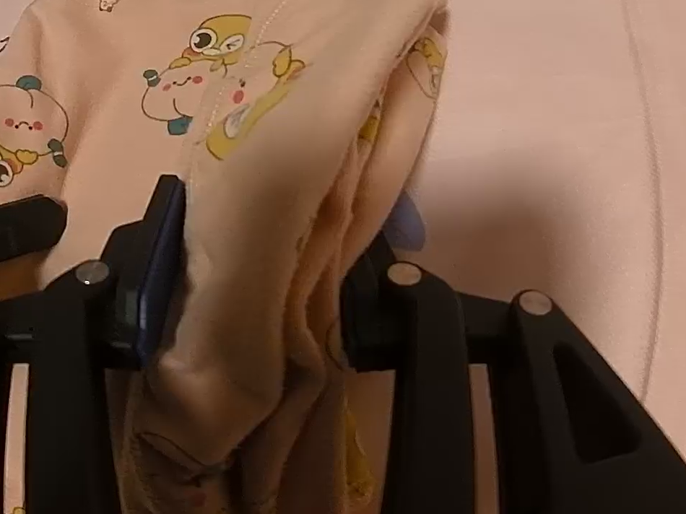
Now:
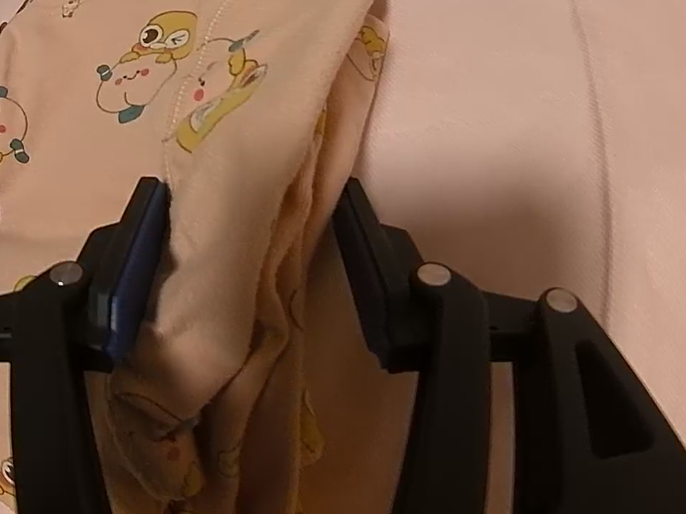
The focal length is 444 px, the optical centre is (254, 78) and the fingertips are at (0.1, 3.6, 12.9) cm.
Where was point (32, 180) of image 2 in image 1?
[75, 186]
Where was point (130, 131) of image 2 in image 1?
[181, 143]
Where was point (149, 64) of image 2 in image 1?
[202, 71]
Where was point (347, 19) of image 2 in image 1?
[400, 24]
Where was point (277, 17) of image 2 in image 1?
[330, 20]
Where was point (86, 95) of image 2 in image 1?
[131, 99]
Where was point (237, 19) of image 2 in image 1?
[290, 23]
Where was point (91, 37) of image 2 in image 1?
[137, 37]
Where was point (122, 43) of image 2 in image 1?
[172, 47]
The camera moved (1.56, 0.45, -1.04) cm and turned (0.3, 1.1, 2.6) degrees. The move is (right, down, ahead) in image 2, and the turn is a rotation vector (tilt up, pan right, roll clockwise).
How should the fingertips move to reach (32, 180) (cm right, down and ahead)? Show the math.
Match in image 1: (75, 186)
Lens distortion: too large to triangulate
Depth by eye: about 14.7 cm
Right of the camera: about -8.2 cm
Down from the camera: about 3.8 cm
Offset = (right, down, depth) - fingertips = (-8.2, 3.8, 14.7) - (0.1, 3.6, 12.9) = (-8.3, 0.2, 1.8) cm
Is that point where the fingertips would close? no
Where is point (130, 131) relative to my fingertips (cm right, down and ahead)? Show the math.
Match in image 1: (181, 143)
Lens distortion: small
Without the rotation = (181, 143) rotated by (-0.3, -1.1, -2.6) degrees = (175, 149)
Parallax in x = 175 - 130 = 45 px
Pixels from centre = 175 - 254 = -79 px
Depth = (focal length * move right - pixels from centre * move ahead) / parallax = (444 * 1.56 - (-79) * (-1.04)) / 45 = (692.64 - 82.16) / 45 = 610.48 / 45 = 13.6 cm
Right of the camera = (x - centre x) * depth / focal length = (130 - 254) * 13.6 / 444 = -3.8 cm
Down from the camera = (y - centre y) * depth / focal length = (131 - 78) * 13.6 / 444 = 1.6 cm
Offset = (right, down, depth) - fingertips = (-3.8, 1.6, 13.6) - (0.1, 3.6, 12.9) = (-3.9, -2.0, 0.7) cm
Is that point where the fingertips would close? maybe
